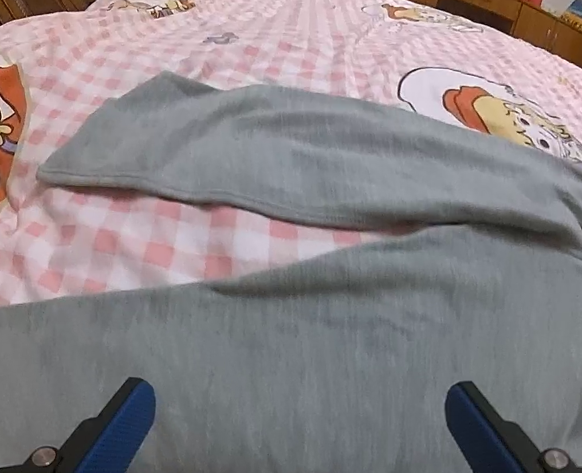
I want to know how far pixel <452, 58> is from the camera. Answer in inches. ~19.6 inches
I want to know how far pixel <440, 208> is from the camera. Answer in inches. ~7.9 inches
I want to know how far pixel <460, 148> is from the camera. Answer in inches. ~10.1 inches
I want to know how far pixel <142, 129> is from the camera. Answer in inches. ~10.6 inches
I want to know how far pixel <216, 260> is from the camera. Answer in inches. ~7.7 inches
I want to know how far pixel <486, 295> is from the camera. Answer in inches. ~7.2 inches
